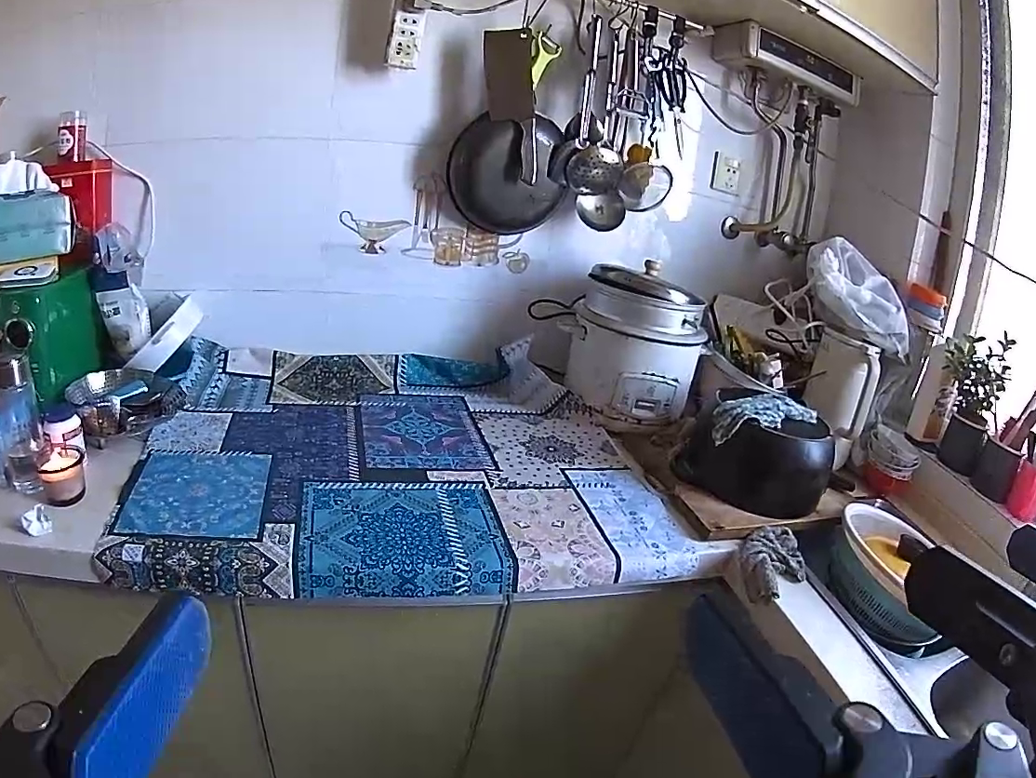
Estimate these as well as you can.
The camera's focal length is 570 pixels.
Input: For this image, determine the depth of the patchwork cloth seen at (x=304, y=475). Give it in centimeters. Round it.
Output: about 76 cm
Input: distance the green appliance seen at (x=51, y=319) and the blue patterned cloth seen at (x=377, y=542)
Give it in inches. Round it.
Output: about 23 in
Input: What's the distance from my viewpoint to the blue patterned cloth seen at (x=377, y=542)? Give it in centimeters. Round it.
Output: about 65 cm
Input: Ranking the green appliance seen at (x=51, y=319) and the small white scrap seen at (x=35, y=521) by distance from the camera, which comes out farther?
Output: the green appliance
